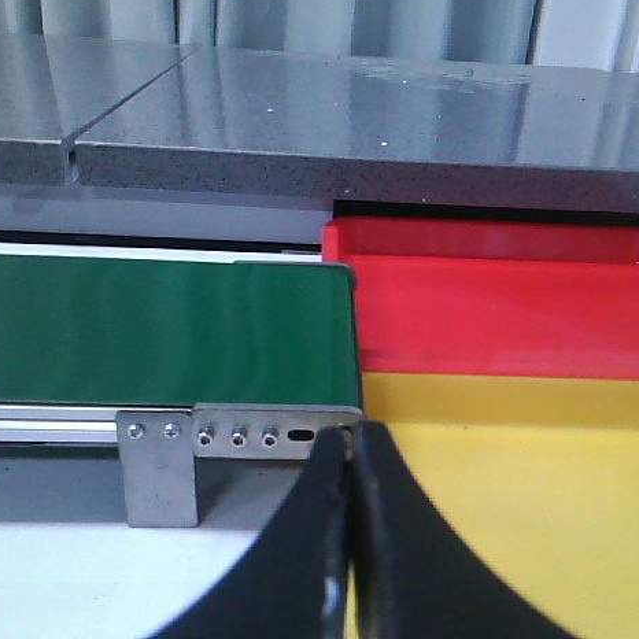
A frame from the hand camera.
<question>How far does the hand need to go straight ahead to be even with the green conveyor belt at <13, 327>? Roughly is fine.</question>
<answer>22 cm</answer>
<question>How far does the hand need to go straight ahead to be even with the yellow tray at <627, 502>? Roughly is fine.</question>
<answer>20 cm</answer>
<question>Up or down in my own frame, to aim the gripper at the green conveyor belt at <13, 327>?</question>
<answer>down</answer>
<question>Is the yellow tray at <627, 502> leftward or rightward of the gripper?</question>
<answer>right</answer>
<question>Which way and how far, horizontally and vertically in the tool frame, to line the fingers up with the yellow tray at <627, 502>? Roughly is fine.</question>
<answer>right 14 cm; down 16 cm</answer>
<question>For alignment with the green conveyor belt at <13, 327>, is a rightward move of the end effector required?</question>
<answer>no</answer>
